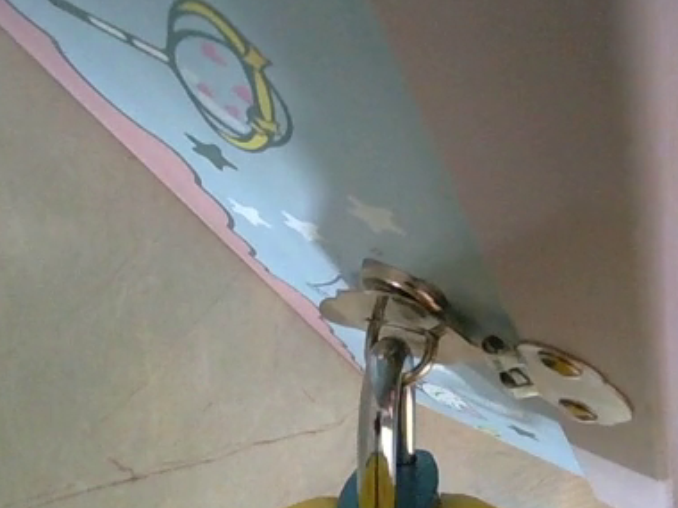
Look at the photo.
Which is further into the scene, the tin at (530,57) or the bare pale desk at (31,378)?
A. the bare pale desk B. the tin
A.
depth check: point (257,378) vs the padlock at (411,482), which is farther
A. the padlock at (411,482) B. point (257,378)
B.
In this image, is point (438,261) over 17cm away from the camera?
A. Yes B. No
B.
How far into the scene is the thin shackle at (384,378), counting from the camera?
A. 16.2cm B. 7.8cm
B.
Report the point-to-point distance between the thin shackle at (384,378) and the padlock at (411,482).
1.2cm
